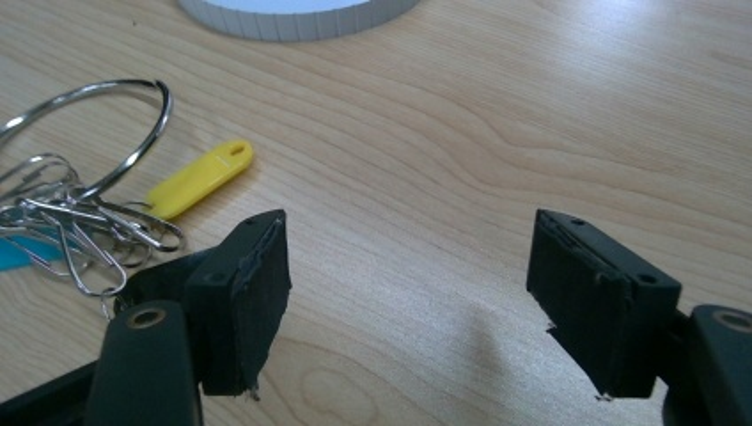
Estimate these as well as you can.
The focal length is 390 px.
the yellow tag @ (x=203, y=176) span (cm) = 4.5
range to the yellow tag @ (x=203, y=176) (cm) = 15.1
